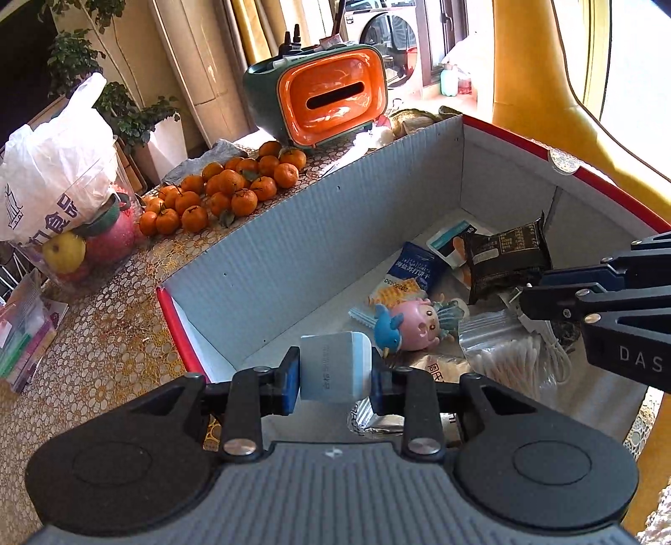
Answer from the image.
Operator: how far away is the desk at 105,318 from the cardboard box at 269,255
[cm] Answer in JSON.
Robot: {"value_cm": 27.2}
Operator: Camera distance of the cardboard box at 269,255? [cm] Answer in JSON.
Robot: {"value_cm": 20.1}
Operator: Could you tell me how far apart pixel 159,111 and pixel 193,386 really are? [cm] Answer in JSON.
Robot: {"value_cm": 157.6}
